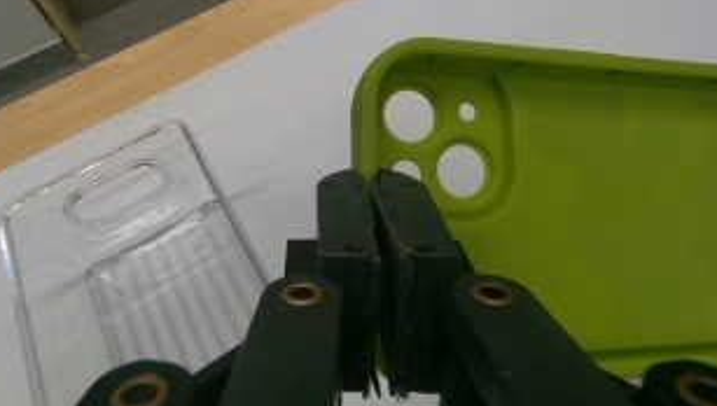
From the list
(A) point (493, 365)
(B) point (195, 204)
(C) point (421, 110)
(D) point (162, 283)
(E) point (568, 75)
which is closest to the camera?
(A) point (493, 365)

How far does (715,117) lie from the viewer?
12.2cm

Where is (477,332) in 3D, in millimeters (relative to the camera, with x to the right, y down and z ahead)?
(15, 16, 65)

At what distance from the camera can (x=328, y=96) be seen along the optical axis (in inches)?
13.62

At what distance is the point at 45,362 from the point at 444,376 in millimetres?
270

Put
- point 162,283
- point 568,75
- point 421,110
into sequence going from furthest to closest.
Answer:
point 421,110
point 162,283
point 568,75

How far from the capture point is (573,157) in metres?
0.107

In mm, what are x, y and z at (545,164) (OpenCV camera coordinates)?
(37, -8, 105)

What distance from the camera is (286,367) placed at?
0.059 m

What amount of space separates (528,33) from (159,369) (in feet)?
1.176

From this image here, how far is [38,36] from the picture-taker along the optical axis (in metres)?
1.255

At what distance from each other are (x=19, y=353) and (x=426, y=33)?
13.02 inches

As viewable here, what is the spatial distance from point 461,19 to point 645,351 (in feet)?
1.013

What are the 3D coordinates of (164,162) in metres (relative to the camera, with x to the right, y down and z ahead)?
(-0.130, -0.027, 0.329)

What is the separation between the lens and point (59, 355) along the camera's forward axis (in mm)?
267

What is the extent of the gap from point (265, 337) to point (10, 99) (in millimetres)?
1607

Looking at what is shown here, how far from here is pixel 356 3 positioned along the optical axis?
394 mm

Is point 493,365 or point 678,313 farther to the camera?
point 678,313

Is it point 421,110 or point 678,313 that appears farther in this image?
point 421,110

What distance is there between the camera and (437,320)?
78 mm

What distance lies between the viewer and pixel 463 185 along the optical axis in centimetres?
30.0

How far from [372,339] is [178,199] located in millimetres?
261

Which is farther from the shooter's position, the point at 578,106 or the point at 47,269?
the point at 47,269
